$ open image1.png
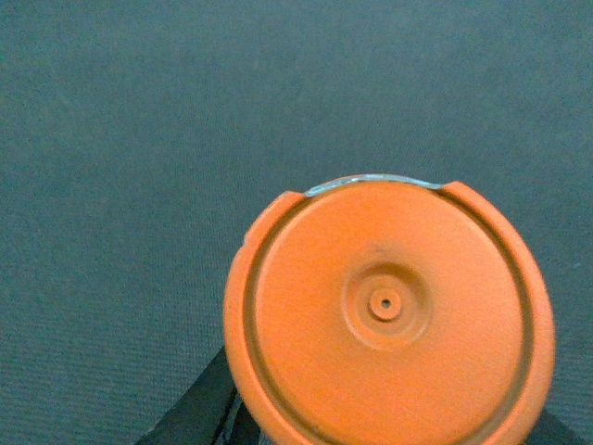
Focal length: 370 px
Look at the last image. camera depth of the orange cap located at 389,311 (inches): 2.4
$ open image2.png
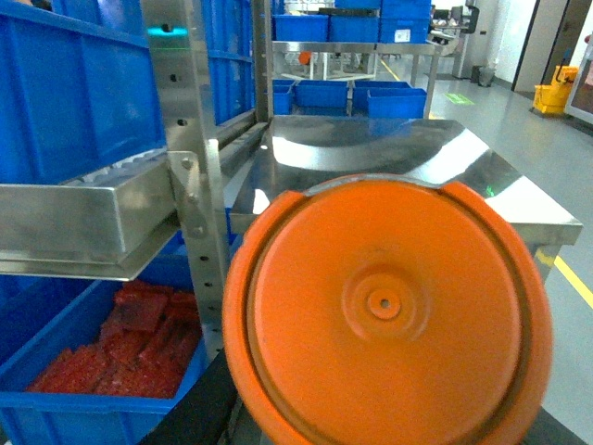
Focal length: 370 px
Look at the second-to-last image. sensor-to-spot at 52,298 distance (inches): 8.1
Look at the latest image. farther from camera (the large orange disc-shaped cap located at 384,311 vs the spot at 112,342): spot at 112,342
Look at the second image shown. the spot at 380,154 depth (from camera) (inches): 33.1
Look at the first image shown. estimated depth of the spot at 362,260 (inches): 2.5
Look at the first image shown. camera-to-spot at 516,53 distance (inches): 13.0
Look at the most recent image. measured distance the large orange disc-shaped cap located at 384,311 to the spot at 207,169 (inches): 16.9
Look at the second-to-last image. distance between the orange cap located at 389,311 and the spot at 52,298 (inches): 8.4
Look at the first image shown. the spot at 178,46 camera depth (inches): 13.9
